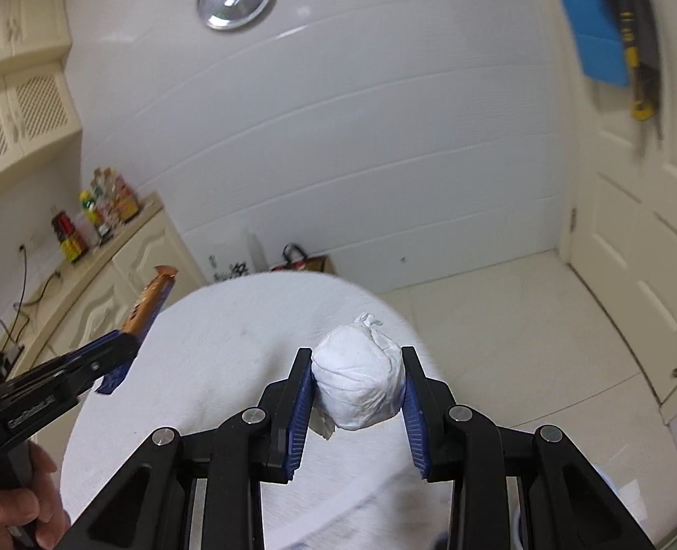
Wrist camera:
> Give an estimate of the distance between the tissue ball at (x=358, y=379) and pixel (x=410, y=455). Use inches. Format: JSON
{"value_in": 6.0}
> The tissue ball at (x=358, y=379) vs pixel (x=414, y=171): is the first one nearer the camera? Format: JSON
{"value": true}
> How far do you reckon pixel (x=505, y=324) is from pixel (x=460, y=360) in inches? Format: JSON
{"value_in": 9.7}
> I want to know how far pixel (x=505, y=324) is from the camera. Use inches. Format: JSON
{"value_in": 41.8}
> For pixel (x=284, y=267) and pixel (x=501, y=136), whose distance to the camera is larger? Format: JSON
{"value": "pixel (x=284, y=267)"}
